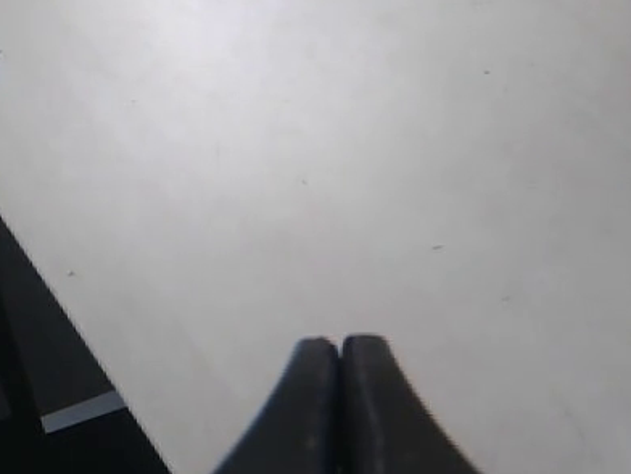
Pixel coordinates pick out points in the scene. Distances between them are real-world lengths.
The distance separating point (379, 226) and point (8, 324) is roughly 31 cm.
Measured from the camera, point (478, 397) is 36 cm away.
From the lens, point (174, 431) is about 39 cm away.
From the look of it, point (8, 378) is 60 cm from the camera.
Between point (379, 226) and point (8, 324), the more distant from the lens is point (8, 324).
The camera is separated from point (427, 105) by 40 cm.
